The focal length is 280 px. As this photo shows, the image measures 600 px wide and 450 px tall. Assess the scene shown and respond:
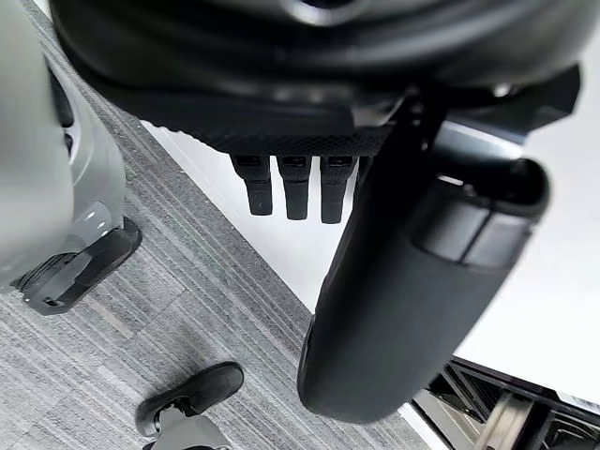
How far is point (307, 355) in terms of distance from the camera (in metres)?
0.069

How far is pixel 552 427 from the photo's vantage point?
0.237 meters

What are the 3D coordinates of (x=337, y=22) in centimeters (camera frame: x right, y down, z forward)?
(0.3, -3.0, 3.9)

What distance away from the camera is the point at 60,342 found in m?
0.473

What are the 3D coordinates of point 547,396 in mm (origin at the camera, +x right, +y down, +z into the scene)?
(195, 132, 232)

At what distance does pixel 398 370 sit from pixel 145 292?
57.2cm

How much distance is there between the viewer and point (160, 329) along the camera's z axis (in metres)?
0.527

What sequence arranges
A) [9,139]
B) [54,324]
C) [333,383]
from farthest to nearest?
[54,324]
[9,139]
[333,383]

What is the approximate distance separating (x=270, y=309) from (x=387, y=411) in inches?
21.97

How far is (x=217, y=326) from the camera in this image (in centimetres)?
56.5

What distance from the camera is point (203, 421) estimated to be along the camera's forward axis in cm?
54.2

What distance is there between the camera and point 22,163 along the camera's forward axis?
5.78 inches

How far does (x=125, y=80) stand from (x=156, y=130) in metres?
0.538

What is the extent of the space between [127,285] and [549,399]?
1.994ft

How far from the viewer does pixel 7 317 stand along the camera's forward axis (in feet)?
1.459

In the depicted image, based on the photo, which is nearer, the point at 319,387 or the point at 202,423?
the point at 319,387

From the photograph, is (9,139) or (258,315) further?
(258,315)

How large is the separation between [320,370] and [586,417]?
11.04 inches

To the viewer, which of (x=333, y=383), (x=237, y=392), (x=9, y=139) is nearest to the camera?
(x=333, y=383)

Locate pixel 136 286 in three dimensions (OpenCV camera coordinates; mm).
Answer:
(-327, 88, 517)

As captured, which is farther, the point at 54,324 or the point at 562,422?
the point at 54,324

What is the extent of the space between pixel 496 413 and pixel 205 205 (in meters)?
0.544

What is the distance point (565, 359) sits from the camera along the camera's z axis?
6.86 inches
